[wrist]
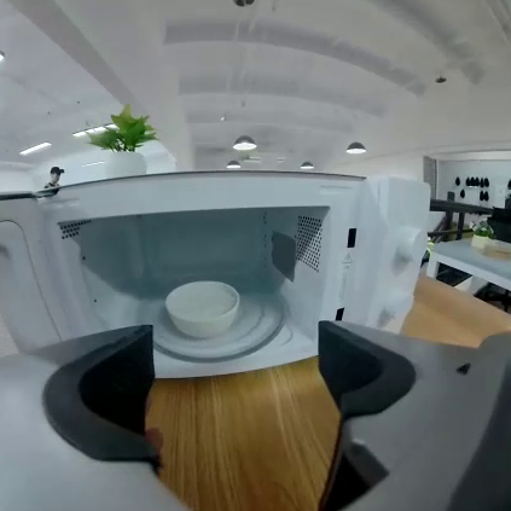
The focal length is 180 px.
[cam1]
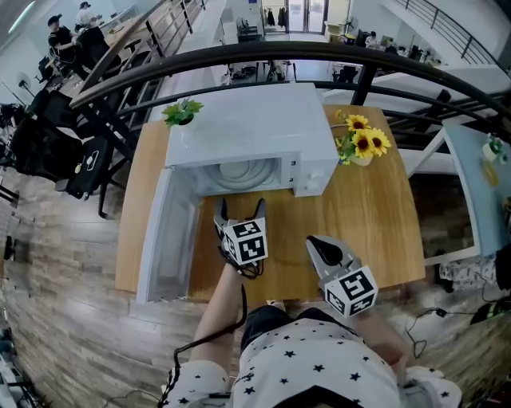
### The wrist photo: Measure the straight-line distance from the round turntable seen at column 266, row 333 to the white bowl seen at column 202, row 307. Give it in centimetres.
9.6

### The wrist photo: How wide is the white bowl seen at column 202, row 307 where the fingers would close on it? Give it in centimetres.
9.6

